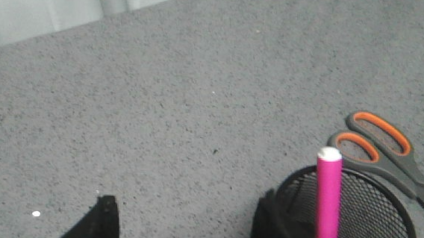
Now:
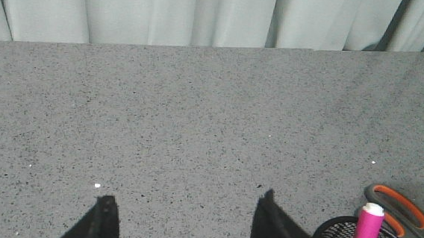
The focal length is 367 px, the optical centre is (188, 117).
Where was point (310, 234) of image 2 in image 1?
[277, 186]
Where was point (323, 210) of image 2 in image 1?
[286, 154]
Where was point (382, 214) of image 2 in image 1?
[339, 157]
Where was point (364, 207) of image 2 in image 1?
[319, 154]
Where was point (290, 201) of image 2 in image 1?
[250, 156]
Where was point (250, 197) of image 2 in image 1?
[208, 167]
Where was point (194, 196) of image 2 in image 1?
[148, 187]
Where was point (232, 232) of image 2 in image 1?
[198, 212]
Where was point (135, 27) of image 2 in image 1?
[32, 16]
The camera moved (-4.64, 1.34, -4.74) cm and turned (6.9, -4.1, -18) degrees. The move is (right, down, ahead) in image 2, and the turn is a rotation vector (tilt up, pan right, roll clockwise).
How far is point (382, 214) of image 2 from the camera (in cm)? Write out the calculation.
In image 1: (339, 157)
Lens distortion: small
Without the rotation = (339, 157) rotated by (-6.9, 4.1, 18) degrees = (347, 256)
Shift in y = 256 - 214 = 42 px
Pixels from centre = 256 - 117 = 139 px
Depth = (focal length * move down - pixels from centre * move ahead) / shift = (367 * 1.34 - 139 * (-4.74)) / 42 = (491.78 - (-658.86)) / 42 = 1150.64 / 42 = 27.4 cm
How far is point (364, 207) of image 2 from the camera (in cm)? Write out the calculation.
In image 1: (319, 154)
Lens distortion: small
Without the rotation = (319, 154) rotated by (-6.9, 4.1, 18) degrees = (327, 246)
Shift in y = 246 - 207 = 39 px
Pixels from centre = 246 - 117 = 129 px
Depth = (focal length * move down - pixels from centre * move ahead) / shift = (367 * 1.34 - 129 * (-4.74)) / 39 = (491.78 - (-611.46)) / 39 = 1103.24 / 39 = 28.3 cm
